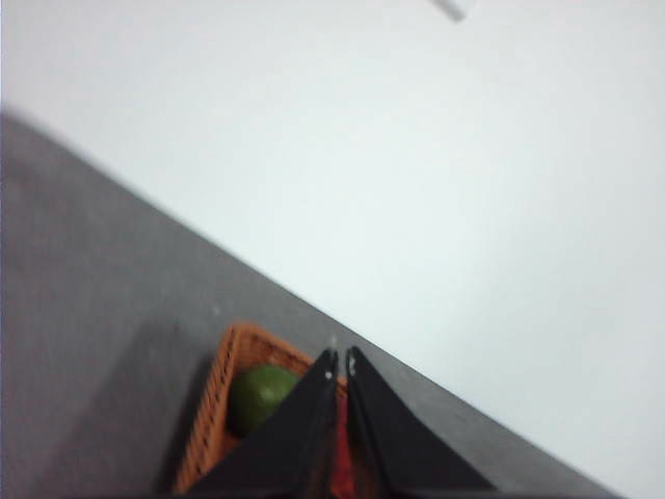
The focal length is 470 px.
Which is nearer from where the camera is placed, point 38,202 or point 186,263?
point 38,202

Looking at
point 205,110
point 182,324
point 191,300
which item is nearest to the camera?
point 182,324

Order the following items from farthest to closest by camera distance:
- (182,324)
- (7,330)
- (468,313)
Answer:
1. (468,313)
2. (182,324)
3. (7,330)

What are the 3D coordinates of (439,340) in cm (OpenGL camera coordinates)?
(16.4, -16.2, -83.5)

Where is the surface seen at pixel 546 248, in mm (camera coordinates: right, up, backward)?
(340, 0, -805)

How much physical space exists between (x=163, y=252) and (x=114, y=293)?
155 mm

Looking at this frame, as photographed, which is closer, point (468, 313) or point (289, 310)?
point (289, 310)

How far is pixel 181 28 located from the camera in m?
0.65

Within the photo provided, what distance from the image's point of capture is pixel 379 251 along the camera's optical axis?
30.57 inches

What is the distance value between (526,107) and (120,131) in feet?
2.00

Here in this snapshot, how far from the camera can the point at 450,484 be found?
7.0cm

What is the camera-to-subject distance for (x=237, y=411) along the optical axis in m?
0.36

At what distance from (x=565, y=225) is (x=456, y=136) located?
24.6 cm

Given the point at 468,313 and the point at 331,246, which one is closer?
the point at 331,246

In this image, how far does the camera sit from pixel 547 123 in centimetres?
74.3

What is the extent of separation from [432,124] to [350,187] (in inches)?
6.24

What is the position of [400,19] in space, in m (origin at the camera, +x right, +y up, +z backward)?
(0.078, 0.328, -0.678)

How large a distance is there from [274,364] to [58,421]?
0.18 m

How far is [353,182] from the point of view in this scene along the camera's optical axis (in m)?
0.74

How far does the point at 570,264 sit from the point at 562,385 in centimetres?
23.9

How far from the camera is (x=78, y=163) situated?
670 millimetres

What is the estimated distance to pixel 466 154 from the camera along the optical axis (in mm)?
745

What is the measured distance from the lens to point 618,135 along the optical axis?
760 mm
